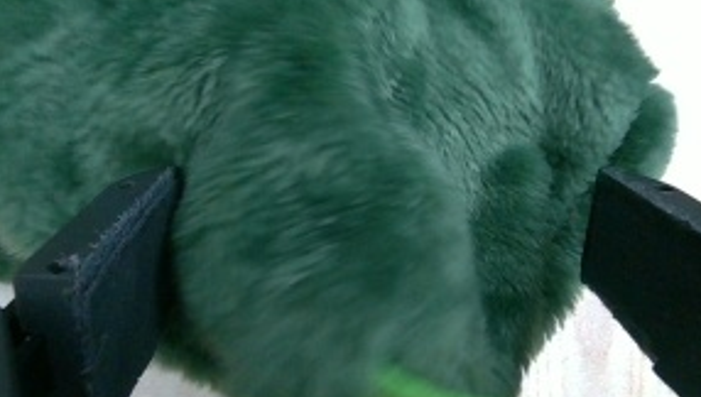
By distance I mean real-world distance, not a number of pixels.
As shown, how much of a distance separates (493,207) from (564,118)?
2.8cm

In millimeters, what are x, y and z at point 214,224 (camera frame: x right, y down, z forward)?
(-23, 4, 90)

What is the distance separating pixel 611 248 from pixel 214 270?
6.9 centimetres

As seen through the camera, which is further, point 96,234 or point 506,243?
point 506,243

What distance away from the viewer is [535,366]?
0.152 m

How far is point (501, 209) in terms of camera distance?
109 mm

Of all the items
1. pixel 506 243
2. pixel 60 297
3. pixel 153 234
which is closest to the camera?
pixel 60 297

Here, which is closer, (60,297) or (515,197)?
(60,297)

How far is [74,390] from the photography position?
0.225 ft

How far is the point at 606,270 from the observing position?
9.7cm

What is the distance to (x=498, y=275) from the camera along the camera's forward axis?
10.7 cm

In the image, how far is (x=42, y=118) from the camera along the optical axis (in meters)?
0.098

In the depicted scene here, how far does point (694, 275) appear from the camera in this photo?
77 mm

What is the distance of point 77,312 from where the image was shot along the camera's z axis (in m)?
0.065

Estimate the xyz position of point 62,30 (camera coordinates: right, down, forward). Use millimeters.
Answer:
(-55, -32, 98)

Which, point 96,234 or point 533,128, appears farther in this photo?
point 533,128

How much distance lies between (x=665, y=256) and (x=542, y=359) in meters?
0.079

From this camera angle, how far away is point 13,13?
0.098m

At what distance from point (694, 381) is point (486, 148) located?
0.051 metres

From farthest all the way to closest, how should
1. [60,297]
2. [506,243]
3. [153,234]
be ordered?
[506,243] → [153,234] → [60,297]

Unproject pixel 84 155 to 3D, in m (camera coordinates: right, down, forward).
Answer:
(-0.049, -0.008, 0.096)

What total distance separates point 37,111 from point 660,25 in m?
0.192

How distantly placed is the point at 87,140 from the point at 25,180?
0.047 feet
